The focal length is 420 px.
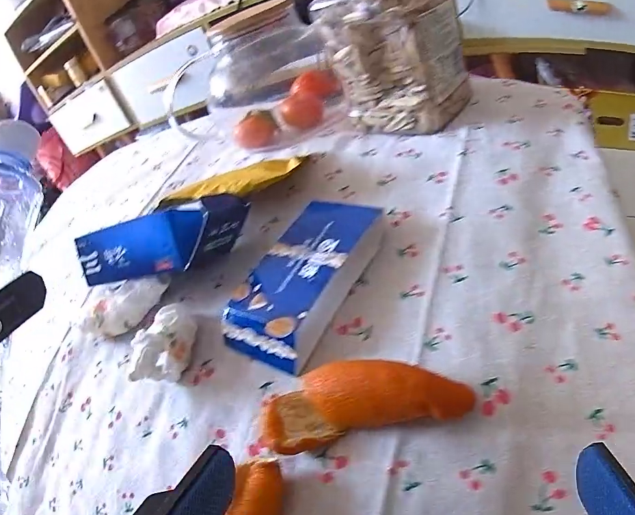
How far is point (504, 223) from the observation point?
0.226 metres

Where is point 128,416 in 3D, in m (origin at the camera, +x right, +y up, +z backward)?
(-0.124, -0.092, -0.235)

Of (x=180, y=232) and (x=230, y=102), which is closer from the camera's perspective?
(x=180, y=232)

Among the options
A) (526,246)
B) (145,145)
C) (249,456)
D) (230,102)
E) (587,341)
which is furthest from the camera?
(145,145)

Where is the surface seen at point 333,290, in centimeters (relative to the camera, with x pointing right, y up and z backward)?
(0.8, -1.7, -22.0)

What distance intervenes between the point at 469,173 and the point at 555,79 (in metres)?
0.665

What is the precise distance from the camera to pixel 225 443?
0.640 feet

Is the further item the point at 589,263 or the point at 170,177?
the point at 170,177

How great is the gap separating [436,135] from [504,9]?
0.584 meters

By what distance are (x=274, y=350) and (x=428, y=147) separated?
190 mm

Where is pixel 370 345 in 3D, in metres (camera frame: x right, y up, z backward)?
(0.026, -0.043, -0.202)

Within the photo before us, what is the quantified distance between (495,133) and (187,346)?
258mm

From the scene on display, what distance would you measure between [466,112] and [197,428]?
305 millimetres

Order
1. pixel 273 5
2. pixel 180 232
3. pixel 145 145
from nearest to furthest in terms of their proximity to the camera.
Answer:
1. pixel 180 232
2. pixel 273 5
3. pixel 145 145

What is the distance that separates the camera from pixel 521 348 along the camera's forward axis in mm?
172

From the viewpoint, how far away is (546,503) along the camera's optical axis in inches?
4.83

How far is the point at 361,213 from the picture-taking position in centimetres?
24.6

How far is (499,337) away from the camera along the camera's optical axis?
0.179m

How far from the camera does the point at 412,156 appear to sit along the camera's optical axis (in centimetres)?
30.1

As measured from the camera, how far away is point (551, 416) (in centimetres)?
14.6

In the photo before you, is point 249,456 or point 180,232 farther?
point 180,232

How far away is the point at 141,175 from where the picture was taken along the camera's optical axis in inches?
18.68

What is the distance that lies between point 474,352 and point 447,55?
23.7cm
